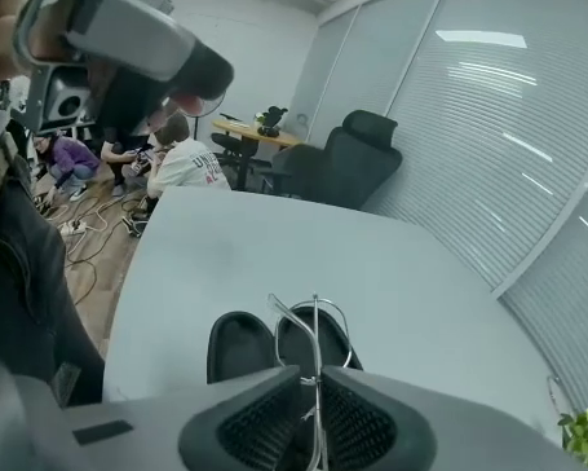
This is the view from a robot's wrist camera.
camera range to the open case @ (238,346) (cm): 16.1
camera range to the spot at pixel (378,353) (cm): 20.7
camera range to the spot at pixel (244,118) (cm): 251.9
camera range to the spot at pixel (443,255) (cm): 58.7
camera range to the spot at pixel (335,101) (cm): 155.4
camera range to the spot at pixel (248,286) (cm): 25.3
